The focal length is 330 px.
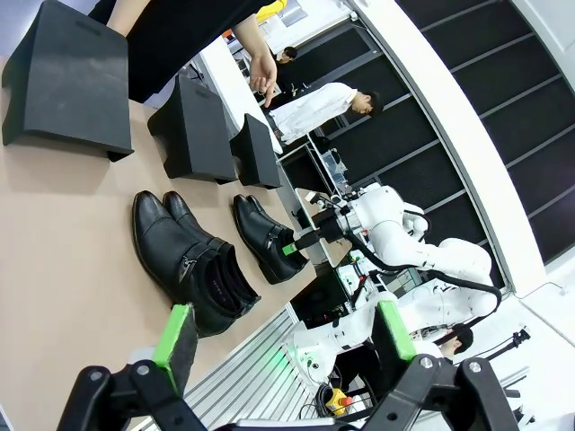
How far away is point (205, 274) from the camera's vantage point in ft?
1.601

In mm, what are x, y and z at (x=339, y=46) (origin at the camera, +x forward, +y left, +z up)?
(4655, -829, 2781)

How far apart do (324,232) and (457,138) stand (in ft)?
13.485

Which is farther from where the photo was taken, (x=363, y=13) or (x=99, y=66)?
(x=363, y=13)

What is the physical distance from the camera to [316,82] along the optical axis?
487.2 centimetres

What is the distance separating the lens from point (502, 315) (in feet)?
12.092

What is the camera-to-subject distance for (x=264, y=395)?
813mm

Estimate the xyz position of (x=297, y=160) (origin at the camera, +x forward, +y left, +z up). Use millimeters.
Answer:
(4842, -160, 904)

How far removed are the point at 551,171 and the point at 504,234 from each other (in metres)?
1.213

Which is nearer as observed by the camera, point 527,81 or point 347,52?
point 527,81

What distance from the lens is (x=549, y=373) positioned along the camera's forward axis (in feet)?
6.903

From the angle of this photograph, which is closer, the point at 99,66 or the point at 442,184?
the point at 99,66

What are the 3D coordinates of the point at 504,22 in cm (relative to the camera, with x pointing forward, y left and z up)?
(343.4, -325.1, 295.8)

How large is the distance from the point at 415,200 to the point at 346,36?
2.832 m

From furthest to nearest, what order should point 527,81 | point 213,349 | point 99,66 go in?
point 527,81 > point 213,349 > point 99,66

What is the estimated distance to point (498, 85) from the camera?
12.092ft

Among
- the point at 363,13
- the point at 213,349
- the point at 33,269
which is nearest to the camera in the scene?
the point at 33,269

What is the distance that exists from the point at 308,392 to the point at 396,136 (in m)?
4.438

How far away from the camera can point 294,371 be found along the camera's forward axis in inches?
40.31

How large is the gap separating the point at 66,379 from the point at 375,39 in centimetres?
541.8

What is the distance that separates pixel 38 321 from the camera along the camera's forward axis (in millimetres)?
280

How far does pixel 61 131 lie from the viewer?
0.353 meters

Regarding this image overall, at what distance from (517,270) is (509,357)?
1578mm
